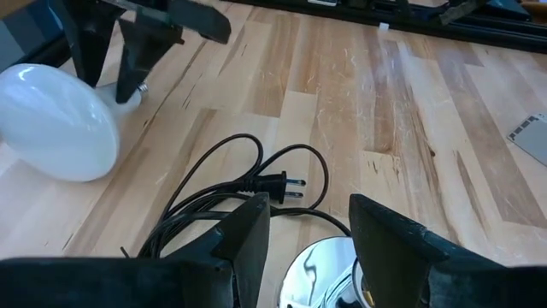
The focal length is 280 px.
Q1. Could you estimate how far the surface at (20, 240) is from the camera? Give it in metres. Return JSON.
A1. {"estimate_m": 0.200}

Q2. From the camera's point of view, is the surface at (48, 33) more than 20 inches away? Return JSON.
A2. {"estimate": false}

